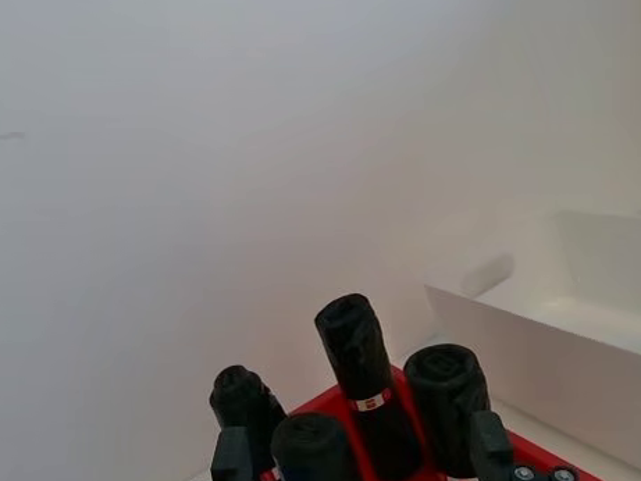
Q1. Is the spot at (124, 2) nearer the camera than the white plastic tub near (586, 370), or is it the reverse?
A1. It's the white plastic tub near (586, 370).

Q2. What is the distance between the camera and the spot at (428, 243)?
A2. I'd estimate 622mm.

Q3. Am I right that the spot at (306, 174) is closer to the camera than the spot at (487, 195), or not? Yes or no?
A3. Yes.

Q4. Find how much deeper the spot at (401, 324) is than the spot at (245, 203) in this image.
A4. 107mm behind.

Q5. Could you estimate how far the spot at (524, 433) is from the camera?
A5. Looks like 457mm.

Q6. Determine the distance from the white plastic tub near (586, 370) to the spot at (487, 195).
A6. The distance is about 309mm.

